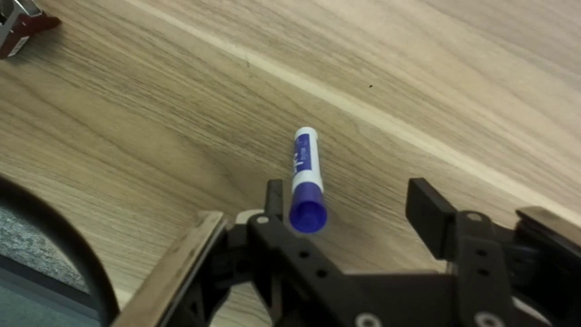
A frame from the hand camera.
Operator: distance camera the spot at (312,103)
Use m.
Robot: 0.240 meters
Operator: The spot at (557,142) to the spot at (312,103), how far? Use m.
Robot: 0.173 meters
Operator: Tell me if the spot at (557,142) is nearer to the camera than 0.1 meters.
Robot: no
